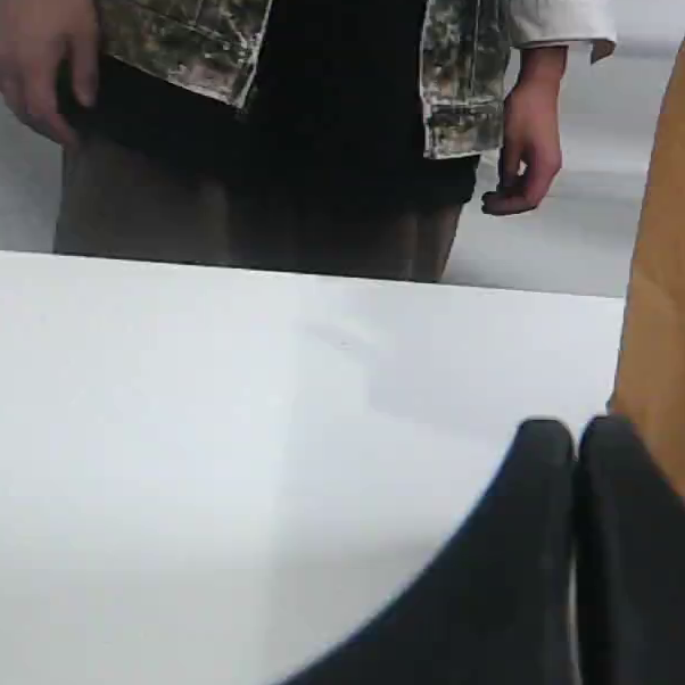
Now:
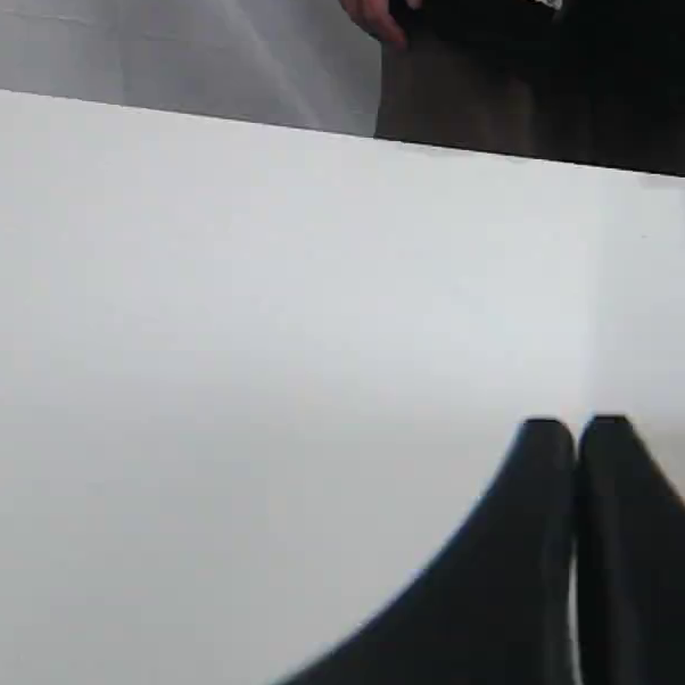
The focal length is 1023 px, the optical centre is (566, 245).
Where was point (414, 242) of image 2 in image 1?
[77, 367]
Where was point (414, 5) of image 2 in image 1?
[87, 104]
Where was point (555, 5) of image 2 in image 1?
[237, 103]
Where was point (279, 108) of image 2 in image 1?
out of view
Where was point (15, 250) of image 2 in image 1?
out of view
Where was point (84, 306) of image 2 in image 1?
out of view
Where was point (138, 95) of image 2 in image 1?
out of view
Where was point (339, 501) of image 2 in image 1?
out of view
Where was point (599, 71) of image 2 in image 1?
[293, 171]
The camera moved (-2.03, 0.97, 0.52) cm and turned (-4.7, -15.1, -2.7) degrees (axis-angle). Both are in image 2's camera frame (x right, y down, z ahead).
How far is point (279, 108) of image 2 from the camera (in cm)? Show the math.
In image 1: out of view, so can't triangulate
Depth by eye ≈ 127.0 cm
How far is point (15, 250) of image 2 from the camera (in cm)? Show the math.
In image 1: out of view, so can't triangulate
Depth by eye ≈ 53.4 cm
